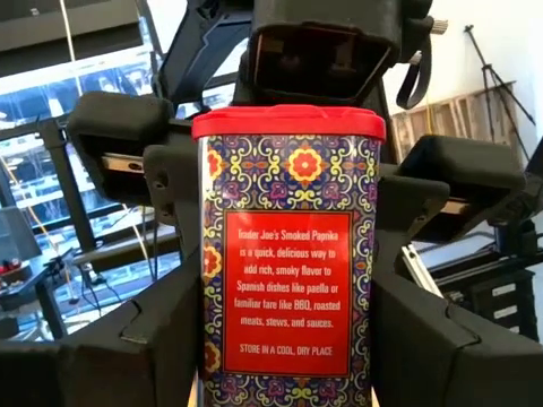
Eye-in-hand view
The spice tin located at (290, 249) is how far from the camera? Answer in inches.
3.3in, roughly.
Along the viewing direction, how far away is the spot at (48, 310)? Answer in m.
Looks like 1.905m.
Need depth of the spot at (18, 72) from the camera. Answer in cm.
I'd estimate 264.5cm.
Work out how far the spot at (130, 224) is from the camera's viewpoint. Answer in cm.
Roughly 111.0cm.
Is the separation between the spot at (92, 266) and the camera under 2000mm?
yes
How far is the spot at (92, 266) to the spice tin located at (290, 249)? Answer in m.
Close to 1.102m.
